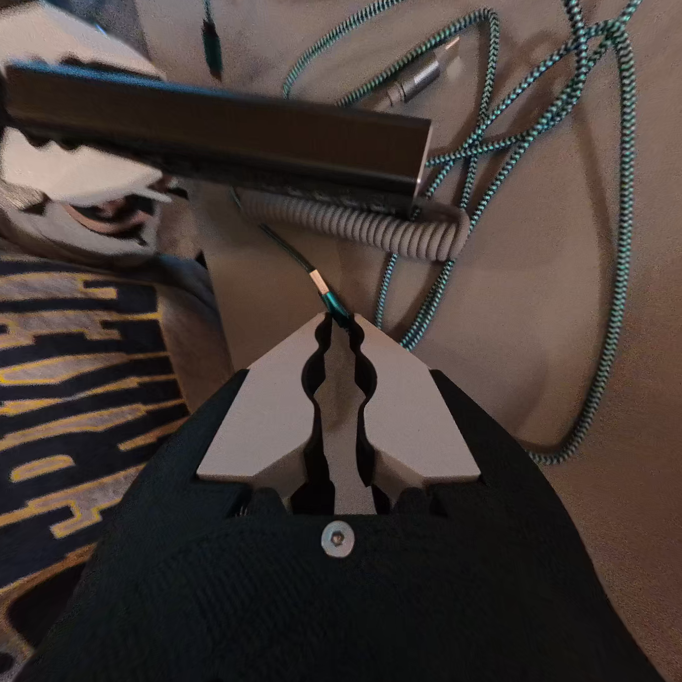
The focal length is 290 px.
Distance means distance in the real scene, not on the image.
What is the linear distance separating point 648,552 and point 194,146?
0.772 ft

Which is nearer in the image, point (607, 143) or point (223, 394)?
point (223, 394)

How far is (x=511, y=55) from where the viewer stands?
125 mm

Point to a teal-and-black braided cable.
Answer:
(623, 221)

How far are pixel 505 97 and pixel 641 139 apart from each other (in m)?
0.053

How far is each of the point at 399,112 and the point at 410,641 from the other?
0.195 metres

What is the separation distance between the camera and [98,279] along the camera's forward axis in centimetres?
25.9

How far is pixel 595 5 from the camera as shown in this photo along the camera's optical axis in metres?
0.112

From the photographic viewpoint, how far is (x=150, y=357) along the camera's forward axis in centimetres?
25.7

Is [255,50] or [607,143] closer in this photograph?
[607,143]

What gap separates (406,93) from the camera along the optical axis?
0.138 meters

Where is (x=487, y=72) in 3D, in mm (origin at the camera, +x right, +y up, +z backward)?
(65, 119, -127)

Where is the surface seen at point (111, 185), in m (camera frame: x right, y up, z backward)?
(-0.100, 0.068, -0.125)

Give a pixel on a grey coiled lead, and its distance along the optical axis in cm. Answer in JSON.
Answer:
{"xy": [369, 228], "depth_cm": 14.4}

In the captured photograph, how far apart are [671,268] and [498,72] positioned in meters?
0.109

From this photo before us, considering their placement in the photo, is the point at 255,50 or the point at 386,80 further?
the point at 255,50

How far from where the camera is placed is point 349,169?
101mm

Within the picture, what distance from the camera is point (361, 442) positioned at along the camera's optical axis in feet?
0.241

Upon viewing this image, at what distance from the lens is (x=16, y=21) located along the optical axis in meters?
0.120
